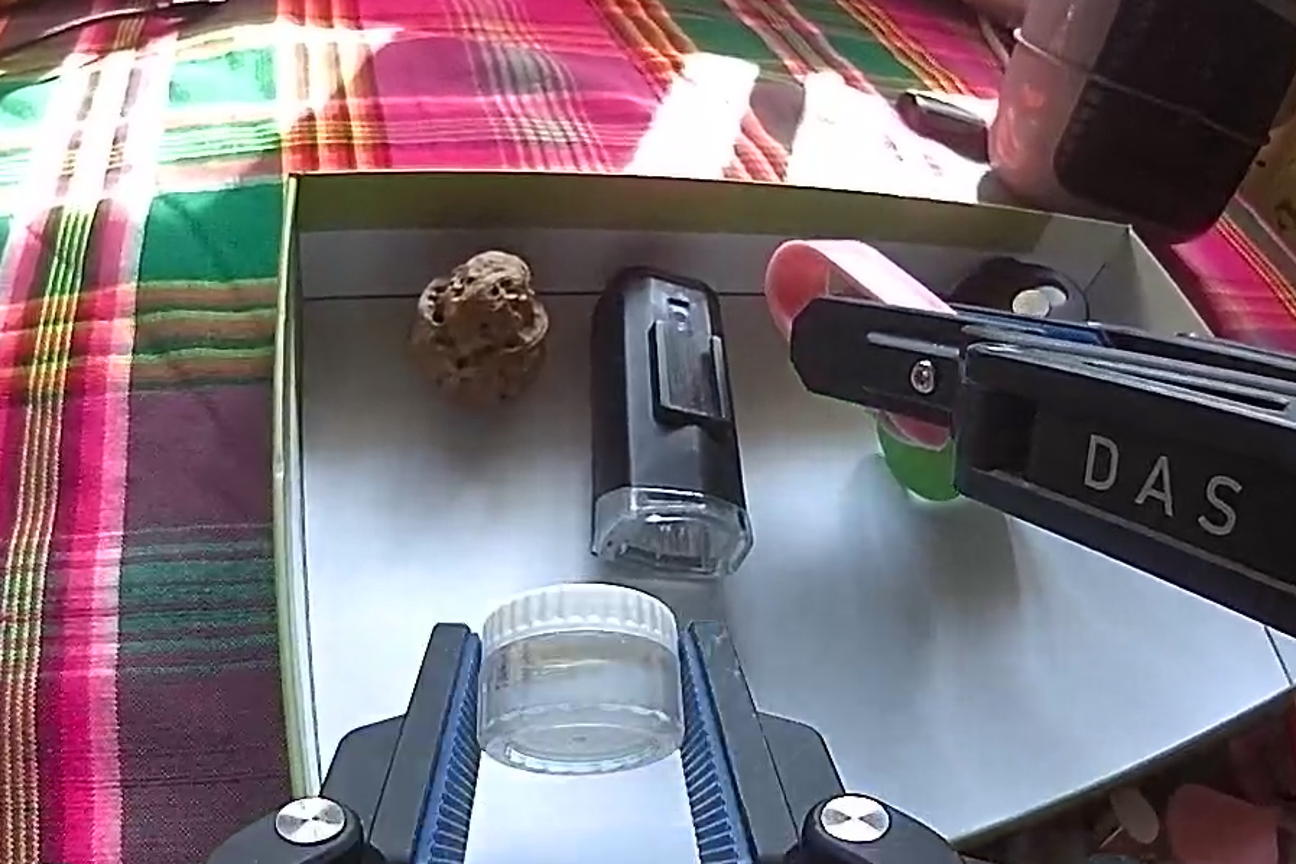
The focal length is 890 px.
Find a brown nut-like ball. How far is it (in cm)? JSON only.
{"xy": [477, 337], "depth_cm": 16.6}
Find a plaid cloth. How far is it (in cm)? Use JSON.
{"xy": [12, 656], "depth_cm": 13.0}
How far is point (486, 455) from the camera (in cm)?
17.6
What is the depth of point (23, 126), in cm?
22.2
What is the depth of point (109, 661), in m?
0.134
